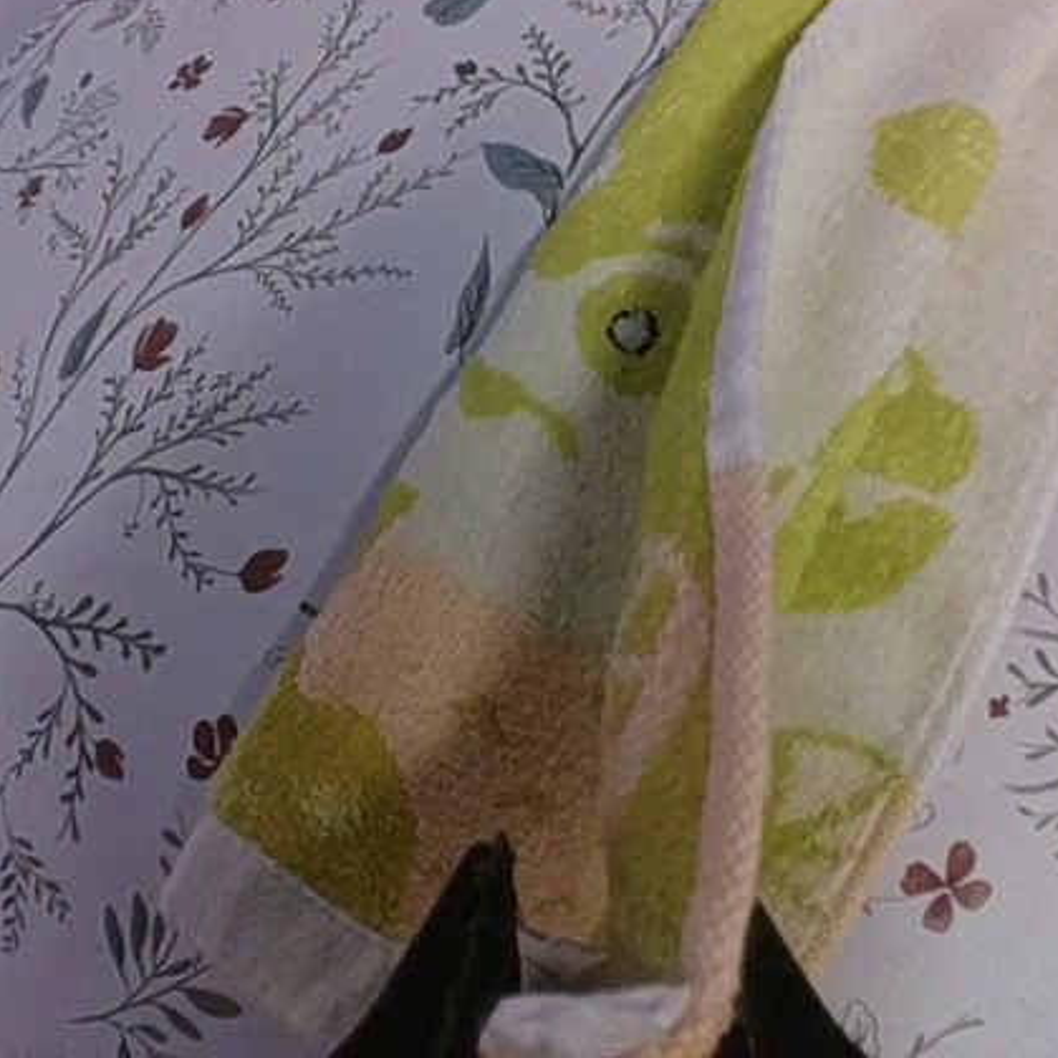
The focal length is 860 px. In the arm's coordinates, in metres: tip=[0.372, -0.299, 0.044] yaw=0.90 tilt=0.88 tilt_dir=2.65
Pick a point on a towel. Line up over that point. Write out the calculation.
Towel: at (670, 609)
Spot straight below the gripper: (622, 866)
Error right in the image ≈ 0.008 m
Error up in the image ≈ 0.037 m
Image right, in the arm's axes = (cos(yaw), sin(yaw)) = (cos(0.90), sin(0.90)) = (0.622, 0.783)
Image up, in the arm's axes = (-sin(yaw), cos(yaw)) = (-0.783, 0.622)
Move = error right · image right + error up · image up = 0.008 · (0.622, 0.783) + 0.037 · (-0.783, 0.622) = (-0.024, 0.029) m
Goal = tip + move = (0.372, -0.299) + (-0.024, 0.029) = (0.348, -0.270) m
Distance to move = √((-0.024)² + 0.029²) = 0.038 m
Lined up before the move (within 0.02 m)? 0.038 ≥ 0.02, so no
